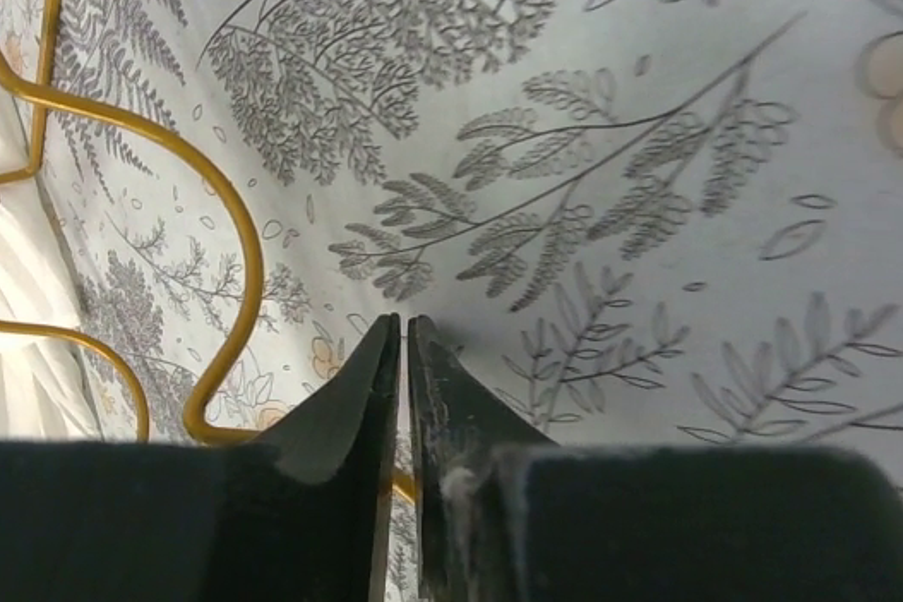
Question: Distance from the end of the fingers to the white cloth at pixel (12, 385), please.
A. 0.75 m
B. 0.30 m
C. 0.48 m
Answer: B. 0.30 m

